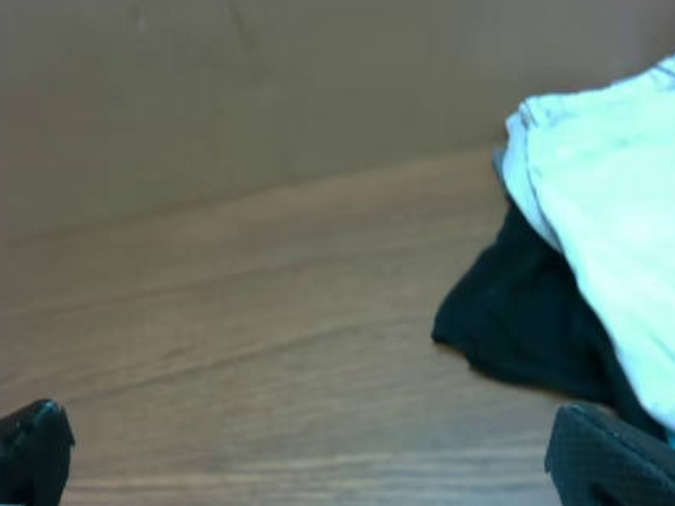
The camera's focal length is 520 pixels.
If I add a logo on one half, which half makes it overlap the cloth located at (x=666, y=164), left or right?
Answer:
Right
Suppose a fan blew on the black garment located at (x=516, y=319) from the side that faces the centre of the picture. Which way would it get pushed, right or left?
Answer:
Right
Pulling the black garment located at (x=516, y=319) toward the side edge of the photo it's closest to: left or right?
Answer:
Right
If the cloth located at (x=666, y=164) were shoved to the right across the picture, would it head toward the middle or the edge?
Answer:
The edge
